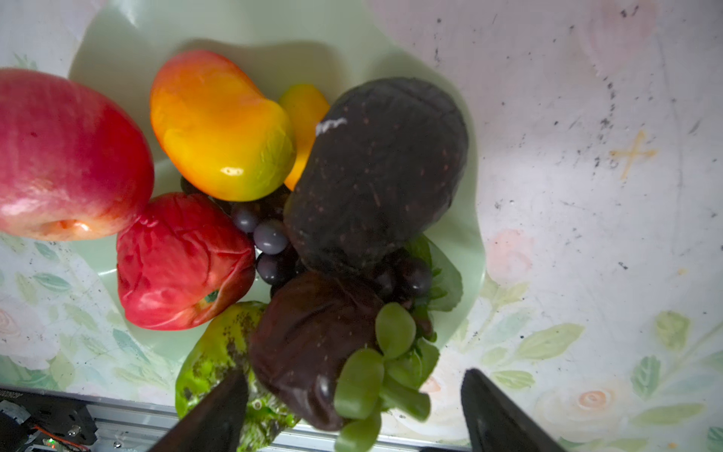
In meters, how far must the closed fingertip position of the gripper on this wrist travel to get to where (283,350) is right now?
0.03

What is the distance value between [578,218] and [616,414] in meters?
0.20

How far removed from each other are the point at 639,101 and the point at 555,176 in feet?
0.17

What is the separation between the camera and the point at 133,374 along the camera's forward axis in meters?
0.28

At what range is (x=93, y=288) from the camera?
0.790 ft

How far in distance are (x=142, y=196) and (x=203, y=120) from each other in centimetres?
4.4

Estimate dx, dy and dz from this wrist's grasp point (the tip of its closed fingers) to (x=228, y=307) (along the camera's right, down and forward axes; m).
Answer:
(-0.071, -0.014, 0.050)

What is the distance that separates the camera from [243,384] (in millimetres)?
90

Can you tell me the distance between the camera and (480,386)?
8.1 centimetres

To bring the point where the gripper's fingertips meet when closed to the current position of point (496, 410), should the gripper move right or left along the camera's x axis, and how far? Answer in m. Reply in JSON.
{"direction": "right", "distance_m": 0.041}

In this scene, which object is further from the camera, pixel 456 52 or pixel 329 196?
pixel 456 52

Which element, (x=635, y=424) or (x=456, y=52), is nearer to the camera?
(x=456, y=52)

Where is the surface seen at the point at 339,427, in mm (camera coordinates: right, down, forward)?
(-5, 61, 88)

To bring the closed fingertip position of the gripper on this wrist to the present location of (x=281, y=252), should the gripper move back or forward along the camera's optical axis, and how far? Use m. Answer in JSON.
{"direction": "forward", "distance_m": 0.042}

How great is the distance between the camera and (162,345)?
246 mm

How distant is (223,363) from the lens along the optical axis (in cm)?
11.9

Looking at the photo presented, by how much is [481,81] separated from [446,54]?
0.085ft

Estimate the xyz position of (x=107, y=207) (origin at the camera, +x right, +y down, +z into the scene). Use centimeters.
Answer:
(-9.8, -1.2, 10.0)

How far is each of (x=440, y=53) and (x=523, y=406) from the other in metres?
0.29

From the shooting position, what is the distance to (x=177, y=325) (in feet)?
0.44

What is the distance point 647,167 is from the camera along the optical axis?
15.9cm

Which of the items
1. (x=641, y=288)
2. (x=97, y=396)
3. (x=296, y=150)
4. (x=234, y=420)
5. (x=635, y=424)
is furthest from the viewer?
(x=97, y=396)

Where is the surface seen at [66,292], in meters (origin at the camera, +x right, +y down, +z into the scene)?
(-0.281, 0.047, 0.246)

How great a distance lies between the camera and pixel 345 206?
9.3cm

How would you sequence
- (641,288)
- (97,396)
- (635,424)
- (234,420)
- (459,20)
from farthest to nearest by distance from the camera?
(97,396), (635,424), (641,288), (459,20), (234,420)

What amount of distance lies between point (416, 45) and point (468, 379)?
6.39 inches

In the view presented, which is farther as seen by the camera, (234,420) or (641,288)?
(641,288)
